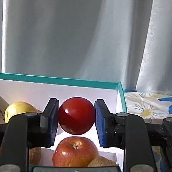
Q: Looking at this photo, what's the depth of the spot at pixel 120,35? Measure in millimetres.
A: 517 mm
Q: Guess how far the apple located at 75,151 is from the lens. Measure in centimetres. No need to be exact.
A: 31 cm
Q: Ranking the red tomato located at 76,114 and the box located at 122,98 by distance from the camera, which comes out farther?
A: the box
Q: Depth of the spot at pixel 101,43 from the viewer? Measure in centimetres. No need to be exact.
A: 53 cm
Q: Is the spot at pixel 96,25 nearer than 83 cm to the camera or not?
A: yes
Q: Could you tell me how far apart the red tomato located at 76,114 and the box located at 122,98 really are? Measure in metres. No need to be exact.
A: 0.23 m
